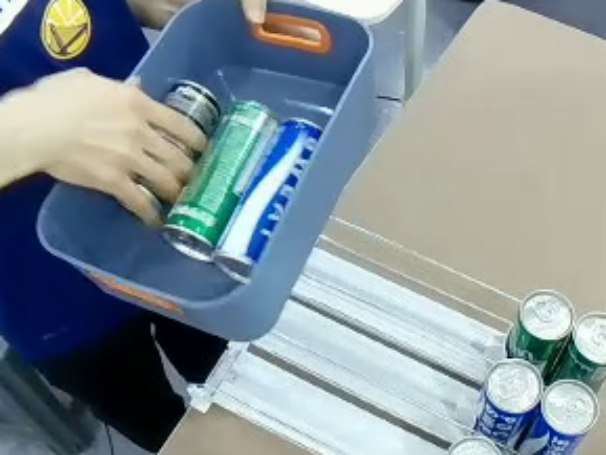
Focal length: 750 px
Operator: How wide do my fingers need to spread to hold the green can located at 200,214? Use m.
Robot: The green can located at 200,214: about 0.042 m.
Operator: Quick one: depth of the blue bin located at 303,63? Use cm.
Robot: The camera is 65.6 cm from the blue bin located at 303,63.
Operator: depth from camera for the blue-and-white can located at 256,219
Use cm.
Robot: Its depth is about 58.0 cm.
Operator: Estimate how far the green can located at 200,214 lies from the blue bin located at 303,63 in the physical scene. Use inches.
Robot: It comes to 7.6 in.
